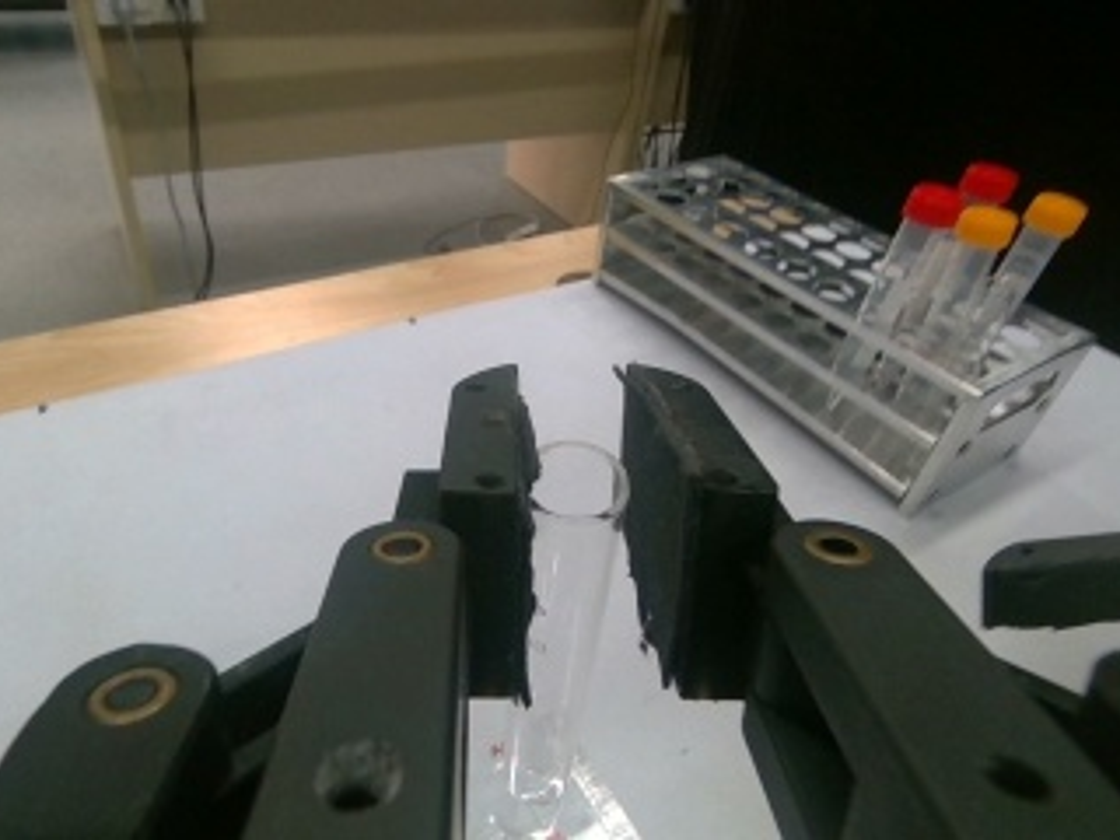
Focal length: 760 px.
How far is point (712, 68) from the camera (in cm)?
140.4
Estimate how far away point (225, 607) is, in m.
0.29
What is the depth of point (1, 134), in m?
2.46
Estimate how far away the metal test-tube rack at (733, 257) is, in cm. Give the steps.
Actual span ≈ 25.3 cm
Edges: (603, 230), (1024, 436)
Span in pixels = √((1024 − 603)² + (436 − 230)²) = 469 px
Distance = focal length × actual span ÷ span in pixels = 760 × 25.3 ÷ 469 = 41.0 cm
